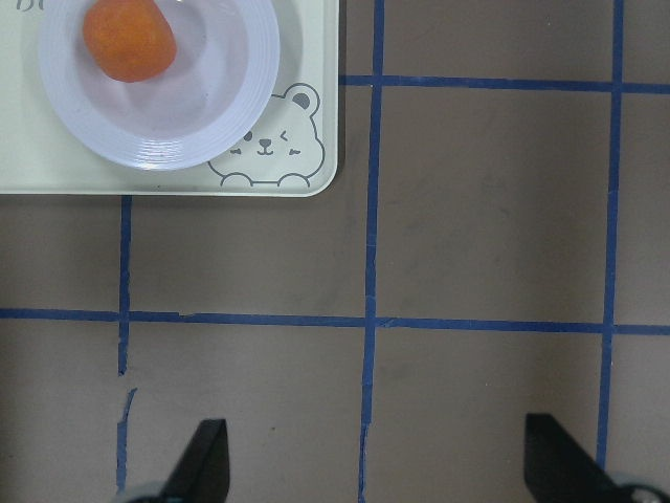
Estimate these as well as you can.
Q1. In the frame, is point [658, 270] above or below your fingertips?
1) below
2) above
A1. 2)

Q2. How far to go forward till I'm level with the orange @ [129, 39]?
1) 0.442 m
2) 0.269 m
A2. 2)

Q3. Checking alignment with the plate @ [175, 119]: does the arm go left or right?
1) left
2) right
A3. 1)

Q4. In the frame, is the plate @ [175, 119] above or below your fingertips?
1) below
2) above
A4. 2)

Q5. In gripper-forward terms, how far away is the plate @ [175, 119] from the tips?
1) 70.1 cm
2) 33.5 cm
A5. 2)

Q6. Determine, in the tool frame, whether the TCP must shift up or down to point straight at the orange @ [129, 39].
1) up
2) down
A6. 1)

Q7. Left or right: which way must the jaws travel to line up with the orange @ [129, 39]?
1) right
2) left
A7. 2)

